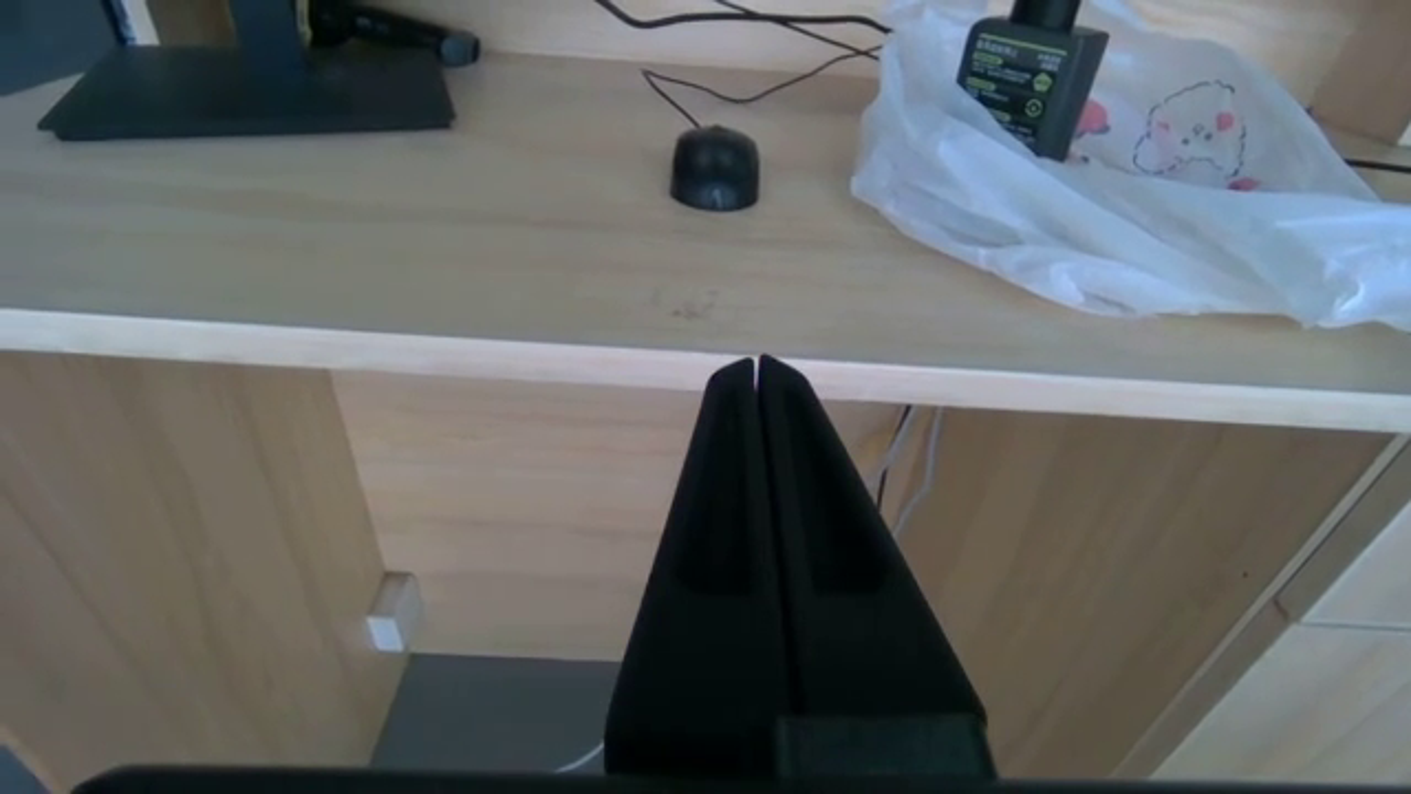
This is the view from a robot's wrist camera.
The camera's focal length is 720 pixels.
The distance of the flask from the desk is about 14.4 in.
The distance from the camera to the bag is 11.8 in.
In this image, the depth of the desk is roughly 13.9 in.
The mouse is roughly 1.9 in across.
The camera depth at the flask is 14.6 in.
